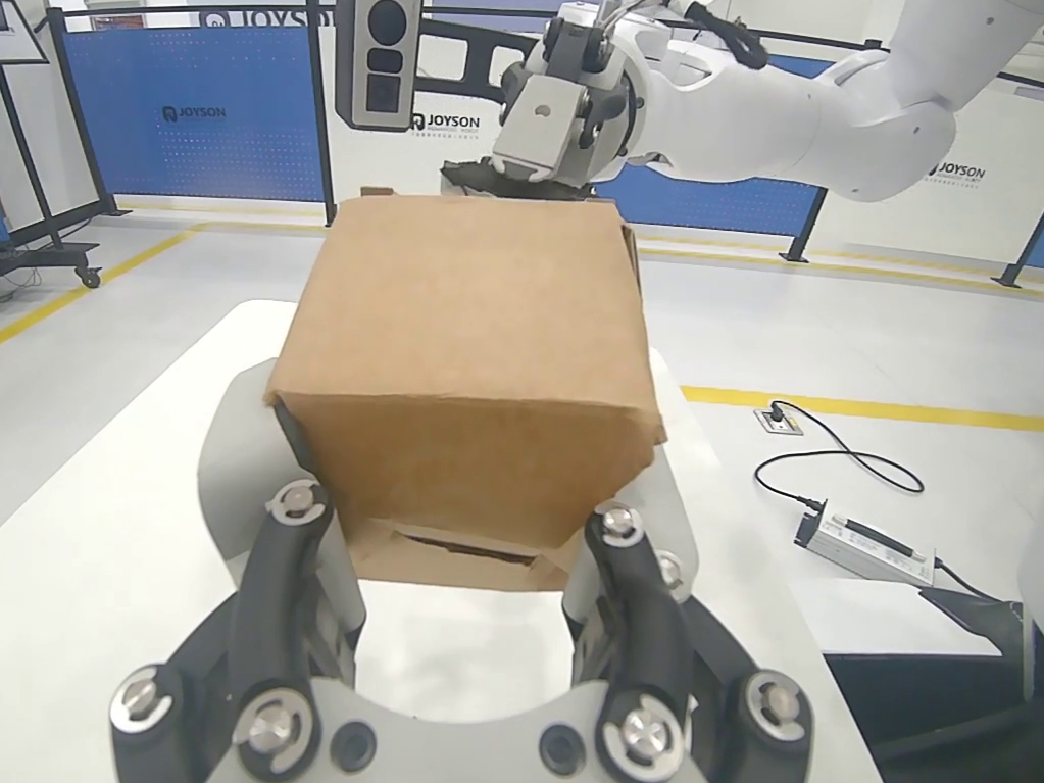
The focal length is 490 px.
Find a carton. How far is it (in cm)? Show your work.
Pixel: (466, 337)
Edge pixels: (276, 364), (652, 380)
Apparent size = √((652 − 276)² + (380 − 364)²) = 376 px
True size ≈ 6.9 cm
Depth = focal length × true size ÷ apparent size = 490 × 6.9 ÷ 376 = 9.0 cm
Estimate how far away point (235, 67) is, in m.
2.586
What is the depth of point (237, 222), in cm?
304.0
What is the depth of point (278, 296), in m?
2.137
